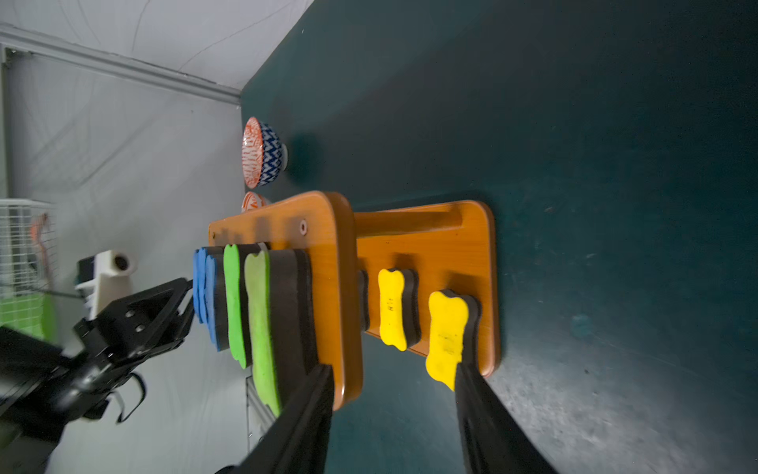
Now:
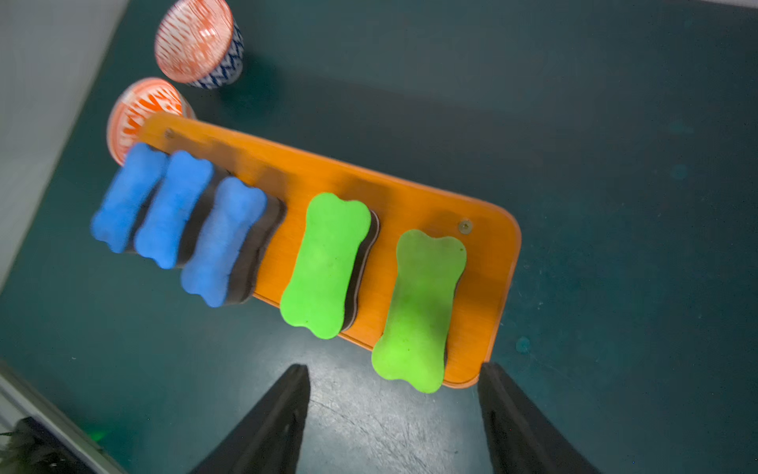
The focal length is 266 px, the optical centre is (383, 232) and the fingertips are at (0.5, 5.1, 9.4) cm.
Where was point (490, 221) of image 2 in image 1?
[314, 211]
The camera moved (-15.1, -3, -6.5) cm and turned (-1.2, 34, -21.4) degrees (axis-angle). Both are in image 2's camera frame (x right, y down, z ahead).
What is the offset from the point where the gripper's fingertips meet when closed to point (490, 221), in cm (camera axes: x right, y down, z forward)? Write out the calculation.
Match in image 1: (314, 211)
Lens distortion: small
With the camera's turn undone = (314, 211) rotated by (1.2, -34, 21.4) degrees = (110, 122)
Parallax in x = 110 - 490 = -380 px
Pixels from centre = 110 - 383 = -273 px
Depth = (focal length * move right - pixels from centre * move ahead) / parallax = (266 * (-15.1) - (-273) * (-6.5)) / (-380) = (-4016.6 - 1774.5) / (-380) = -5791.1 / (-380) = 15.2 cm
Right of the camera = (x - centre x) * depth / focal length = (490 - 383) * 15.2 / 266 = 6.1 cm
Down from the camera = (y - centre y) * depth / focal length = (221 - 232) * 15.2 / 266 = -0.6 cm
From the fingertips = (right, down, depth) - fingertips = (6.1, -0.6, 15.2) - (0.5, 5.1, 9.4) = (5.6, -5.7, 5.8) cm
If I closed now, would that point be between the fingertips? no
